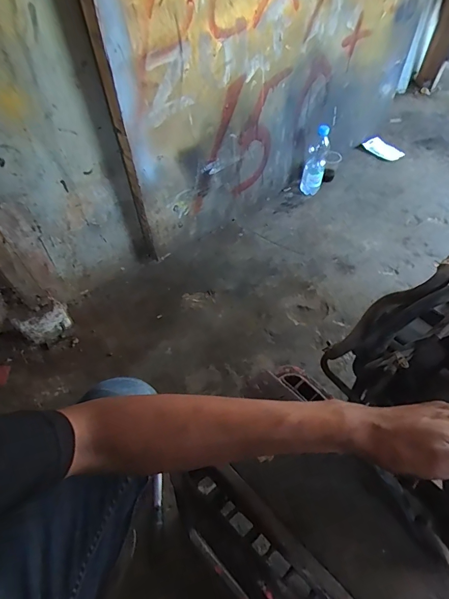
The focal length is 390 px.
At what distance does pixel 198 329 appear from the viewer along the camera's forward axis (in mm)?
1064

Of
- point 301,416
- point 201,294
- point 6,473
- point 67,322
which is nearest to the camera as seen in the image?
point 6,473

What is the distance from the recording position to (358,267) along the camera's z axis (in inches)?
47.06

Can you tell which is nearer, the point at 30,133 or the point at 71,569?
the point at 71,569

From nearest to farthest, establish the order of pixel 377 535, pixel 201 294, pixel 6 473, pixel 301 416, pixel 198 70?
pixel 6 473 → pixel 301 416 → pixel 377 535 → pixel 198 70 → pixel 201 294

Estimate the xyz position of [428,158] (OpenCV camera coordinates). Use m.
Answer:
(0.818, -0.565, 1.558)

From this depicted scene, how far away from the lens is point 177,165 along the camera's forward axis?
974 mm

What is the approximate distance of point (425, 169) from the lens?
150.9 centimetres

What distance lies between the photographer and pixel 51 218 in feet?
2.950

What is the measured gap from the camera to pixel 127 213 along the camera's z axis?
3.537ft

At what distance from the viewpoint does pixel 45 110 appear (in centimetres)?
78.0

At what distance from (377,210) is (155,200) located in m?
0.790

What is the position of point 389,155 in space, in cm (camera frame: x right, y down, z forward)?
(66.4, -57.8, 155.9)

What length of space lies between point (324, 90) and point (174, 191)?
0.637 metres

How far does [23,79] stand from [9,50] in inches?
1.85

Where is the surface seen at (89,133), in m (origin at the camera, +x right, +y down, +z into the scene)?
(-0.304, -0.375, 0.876)

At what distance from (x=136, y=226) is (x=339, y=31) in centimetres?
81.6

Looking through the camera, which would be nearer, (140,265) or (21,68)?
(21,68)

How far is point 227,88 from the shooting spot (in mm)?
953

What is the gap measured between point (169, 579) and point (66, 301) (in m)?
0.710

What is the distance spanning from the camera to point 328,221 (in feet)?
4.342

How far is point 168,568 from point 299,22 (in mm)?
1253

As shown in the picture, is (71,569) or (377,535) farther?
(377,535)
